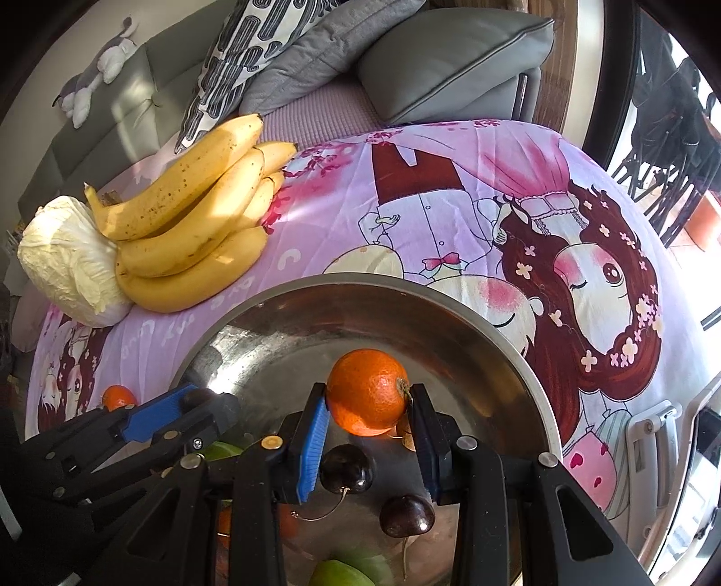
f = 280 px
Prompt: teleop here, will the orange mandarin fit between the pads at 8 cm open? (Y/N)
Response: Y

